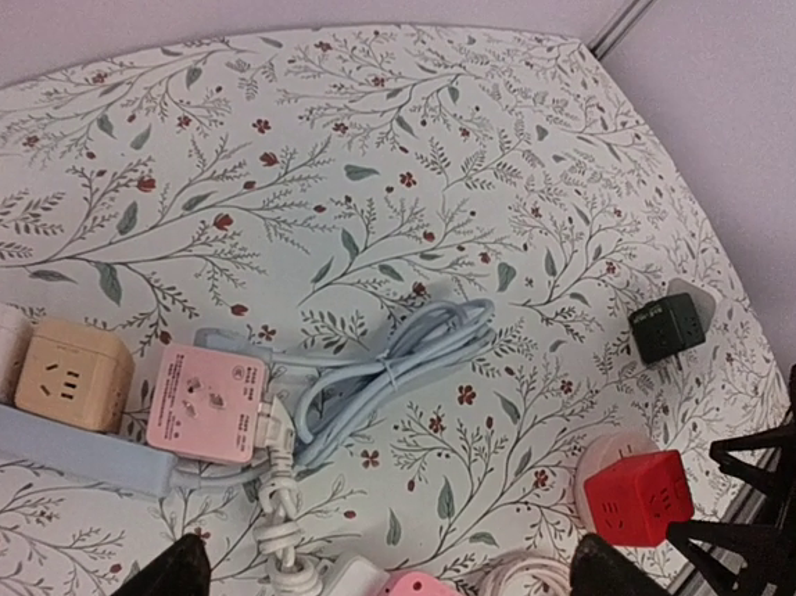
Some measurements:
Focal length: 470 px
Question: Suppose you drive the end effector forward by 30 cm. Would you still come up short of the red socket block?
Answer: No.

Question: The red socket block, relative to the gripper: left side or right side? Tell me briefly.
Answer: Right, as far as I can tell.

